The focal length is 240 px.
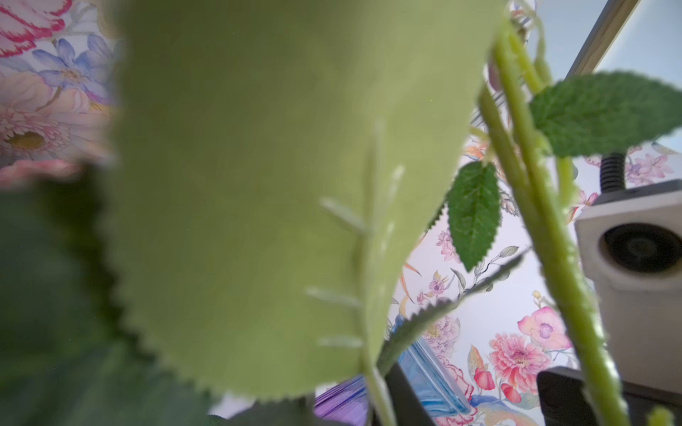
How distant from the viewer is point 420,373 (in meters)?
0.22

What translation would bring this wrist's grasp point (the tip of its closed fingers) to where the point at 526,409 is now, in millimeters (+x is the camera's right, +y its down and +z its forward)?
(408, 360, 421)

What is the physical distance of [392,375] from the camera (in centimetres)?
6.9

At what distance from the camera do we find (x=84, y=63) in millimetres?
218

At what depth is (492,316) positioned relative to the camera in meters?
0.59

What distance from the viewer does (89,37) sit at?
21.0 cm

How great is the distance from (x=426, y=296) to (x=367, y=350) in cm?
67.3

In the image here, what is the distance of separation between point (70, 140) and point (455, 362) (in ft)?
2.57

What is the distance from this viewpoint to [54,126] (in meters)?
0.23

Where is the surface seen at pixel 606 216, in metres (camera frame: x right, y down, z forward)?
(0.107, 0.003, 0.095)

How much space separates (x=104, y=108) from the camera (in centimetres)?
24.5

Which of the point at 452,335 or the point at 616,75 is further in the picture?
the point at 452,335

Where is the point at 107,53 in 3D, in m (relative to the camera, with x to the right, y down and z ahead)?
(-0.215, -0.135, 0.222)

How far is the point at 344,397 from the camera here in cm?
25.3

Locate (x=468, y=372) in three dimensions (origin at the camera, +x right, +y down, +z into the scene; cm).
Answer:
(31.3, 37.1, 57.2)

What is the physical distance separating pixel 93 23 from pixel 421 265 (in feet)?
2.40

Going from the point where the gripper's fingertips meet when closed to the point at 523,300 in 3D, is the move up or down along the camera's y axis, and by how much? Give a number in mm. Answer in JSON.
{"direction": "down", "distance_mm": 161}

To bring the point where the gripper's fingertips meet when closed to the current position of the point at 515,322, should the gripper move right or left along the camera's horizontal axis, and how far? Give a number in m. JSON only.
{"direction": "right", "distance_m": 0.426}

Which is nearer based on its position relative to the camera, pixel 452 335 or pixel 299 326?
pixel 299 326

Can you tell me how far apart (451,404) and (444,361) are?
456 millimetres

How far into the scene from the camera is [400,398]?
6.2cm

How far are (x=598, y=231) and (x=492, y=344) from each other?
2.039 feet

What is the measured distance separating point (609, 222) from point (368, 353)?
0.11 m

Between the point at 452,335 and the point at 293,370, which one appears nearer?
the point at 293,370

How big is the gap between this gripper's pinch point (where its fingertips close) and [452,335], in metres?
0.64
